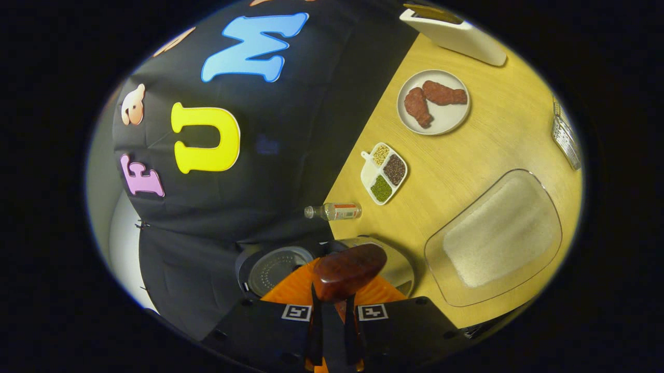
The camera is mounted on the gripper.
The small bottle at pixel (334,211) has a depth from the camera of 0.529 m.
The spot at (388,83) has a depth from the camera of 0.478 m.
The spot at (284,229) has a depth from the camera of 0.865 m.
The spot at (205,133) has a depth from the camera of 0.443 m.
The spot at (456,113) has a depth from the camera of 0.243 m.
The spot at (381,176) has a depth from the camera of 0.478 m.
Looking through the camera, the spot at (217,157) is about 0.510 m away.
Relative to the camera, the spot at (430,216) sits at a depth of 0.334 m.
